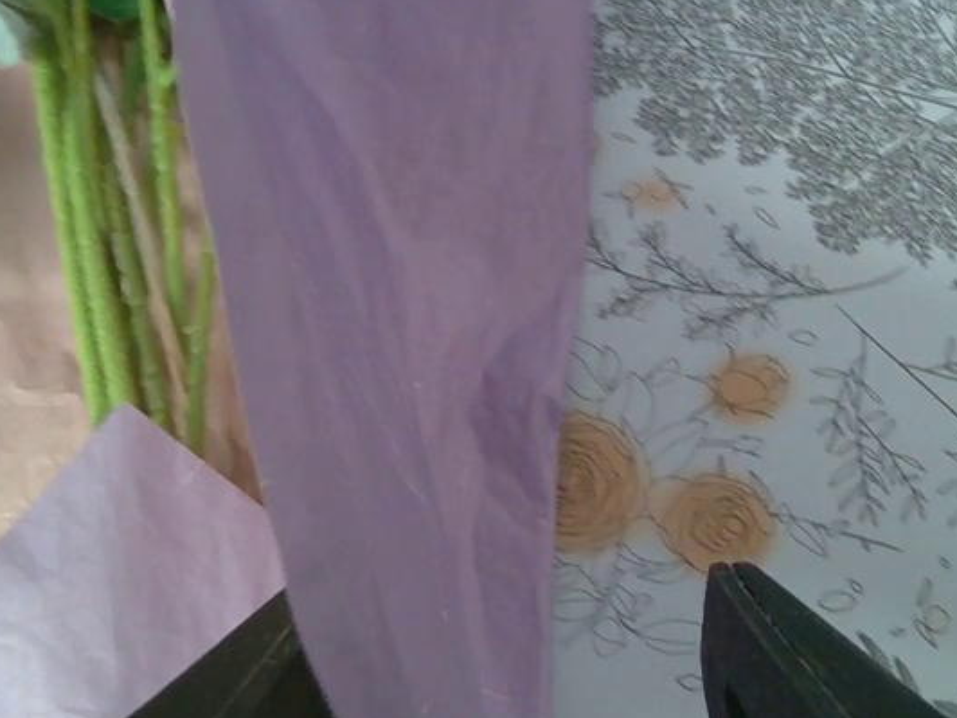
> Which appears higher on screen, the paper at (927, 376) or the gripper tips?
the paper at (927, 376)
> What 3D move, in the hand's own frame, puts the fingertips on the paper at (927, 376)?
10.4 cm right, 2.9 cm down, 11.4 cm forward
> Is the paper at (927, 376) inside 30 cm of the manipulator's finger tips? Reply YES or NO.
YES
